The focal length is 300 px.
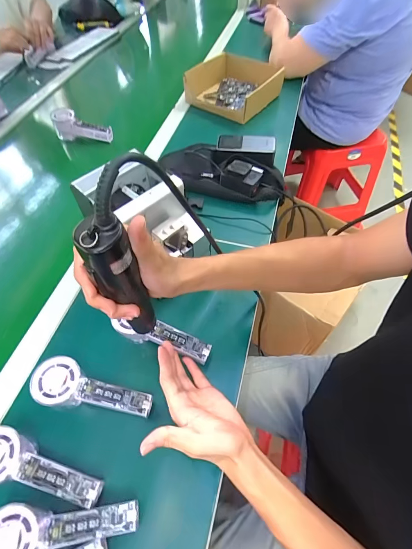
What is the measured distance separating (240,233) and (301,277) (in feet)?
0.81

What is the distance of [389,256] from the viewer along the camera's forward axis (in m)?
0.34

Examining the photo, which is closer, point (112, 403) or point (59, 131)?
point (112, 403)

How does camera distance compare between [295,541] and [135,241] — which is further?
[295,541]

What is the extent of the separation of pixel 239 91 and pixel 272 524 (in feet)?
3.25

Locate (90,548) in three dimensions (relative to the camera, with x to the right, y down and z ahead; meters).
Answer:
(-0.118, 0.278, 0.303)

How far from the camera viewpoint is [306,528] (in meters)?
0.29

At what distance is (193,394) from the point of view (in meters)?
0.38

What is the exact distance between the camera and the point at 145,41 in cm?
159.8

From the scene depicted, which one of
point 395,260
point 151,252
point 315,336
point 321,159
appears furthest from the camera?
point 321,159

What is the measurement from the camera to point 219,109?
84.5 cm

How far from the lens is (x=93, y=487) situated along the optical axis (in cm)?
33.2

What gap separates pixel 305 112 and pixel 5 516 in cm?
129.1

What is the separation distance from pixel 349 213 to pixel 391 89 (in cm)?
55.8

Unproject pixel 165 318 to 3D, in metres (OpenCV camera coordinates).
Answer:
(-0.063, 0.069, 0.467)

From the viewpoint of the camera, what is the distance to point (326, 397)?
0.43 meters

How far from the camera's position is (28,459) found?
34.2cm

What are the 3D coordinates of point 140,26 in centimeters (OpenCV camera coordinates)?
(-33.1, -125.9, 151.4)

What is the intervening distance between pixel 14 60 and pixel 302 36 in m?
1.05

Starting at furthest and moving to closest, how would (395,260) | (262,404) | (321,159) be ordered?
1. (321,159)
2. (262,404)
3. (395,260)

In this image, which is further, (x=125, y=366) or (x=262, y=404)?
(x=262, y=404)

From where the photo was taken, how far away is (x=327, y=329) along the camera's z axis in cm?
90.6

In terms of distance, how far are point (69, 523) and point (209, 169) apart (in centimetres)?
62.0
